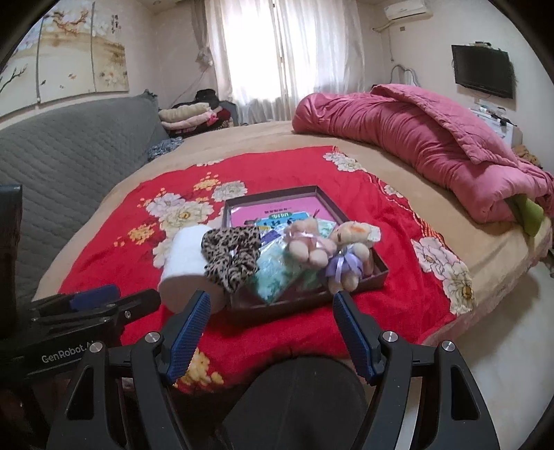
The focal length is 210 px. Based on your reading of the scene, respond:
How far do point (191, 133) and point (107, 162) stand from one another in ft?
3.57

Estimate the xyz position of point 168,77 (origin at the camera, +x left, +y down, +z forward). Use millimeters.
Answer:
(1415, -2158, 2030)

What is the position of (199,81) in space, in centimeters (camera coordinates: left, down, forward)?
(99.4, -209.2, 217.9)

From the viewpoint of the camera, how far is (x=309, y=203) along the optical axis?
48.4 centimetres

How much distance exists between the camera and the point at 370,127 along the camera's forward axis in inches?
32.17

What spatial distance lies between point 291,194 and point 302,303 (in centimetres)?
31.1

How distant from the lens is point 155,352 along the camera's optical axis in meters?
0.07

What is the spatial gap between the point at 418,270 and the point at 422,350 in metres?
0.28

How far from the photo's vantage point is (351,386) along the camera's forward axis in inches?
7.00

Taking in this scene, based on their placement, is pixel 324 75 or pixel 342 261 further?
pixel 324 75

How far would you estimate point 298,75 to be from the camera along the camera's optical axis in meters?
2.27

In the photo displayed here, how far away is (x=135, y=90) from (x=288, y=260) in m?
2.36

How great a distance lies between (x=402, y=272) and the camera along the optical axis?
0.29m

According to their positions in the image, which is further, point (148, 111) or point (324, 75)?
point (324, 75)

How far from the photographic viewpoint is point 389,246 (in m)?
0.34

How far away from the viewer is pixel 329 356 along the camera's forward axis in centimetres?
22.0

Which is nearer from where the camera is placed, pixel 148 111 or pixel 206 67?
pixel 148 111

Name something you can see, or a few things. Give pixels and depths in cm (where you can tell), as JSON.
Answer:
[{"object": "red flowered blanket", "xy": [398, 305], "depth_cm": 24.3}, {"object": "pale green tissue pack", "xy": [277, 270], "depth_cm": 25.6}, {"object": "white towel roll", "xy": [185, 267], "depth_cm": 25.3}, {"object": "grey quilted headboard", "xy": [69, 145]}, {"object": "rumpled pink quilt", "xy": [433, 145], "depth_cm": 48.6}, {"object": "leopard-print cloth", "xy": [230, 254], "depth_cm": 26.6}]
